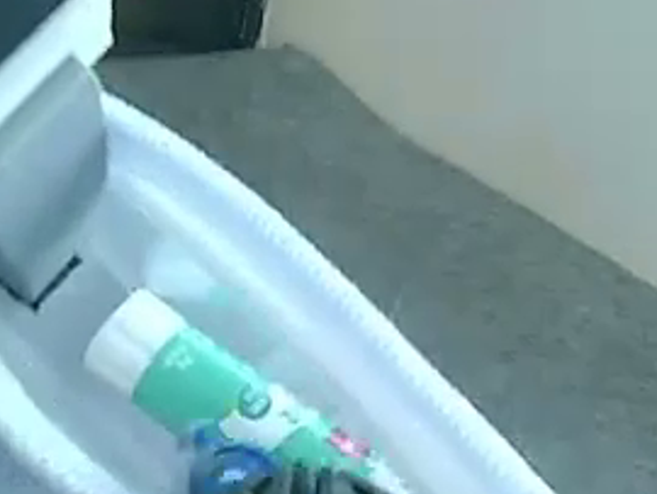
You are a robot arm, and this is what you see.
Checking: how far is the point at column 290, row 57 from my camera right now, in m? Approx. 0.738 m
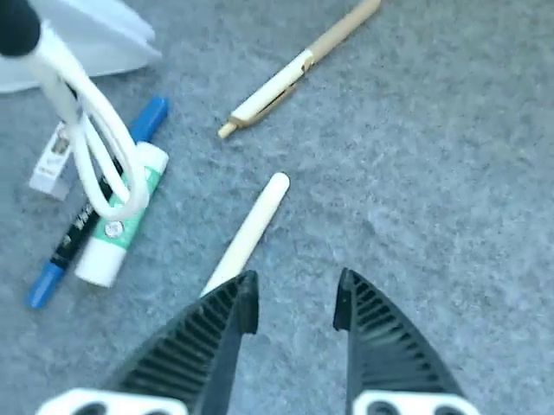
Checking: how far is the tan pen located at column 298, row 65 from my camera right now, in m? Approx. 0.244 m
